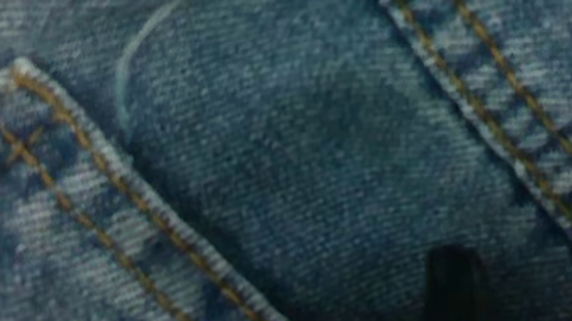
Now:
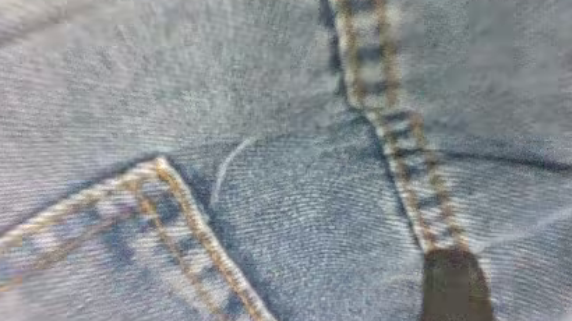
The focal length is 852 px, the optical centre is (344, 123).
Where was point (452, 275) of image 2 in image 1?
on the gripper
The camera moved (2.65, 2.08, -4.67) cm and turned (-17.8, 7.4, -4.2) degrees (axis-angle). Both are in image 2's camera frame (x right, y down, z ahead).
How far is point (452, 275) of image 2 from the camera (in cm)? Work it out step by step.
In image 1: it moves with the camera, so can't triangulate
Depth by eye ≈ 12.0 cm
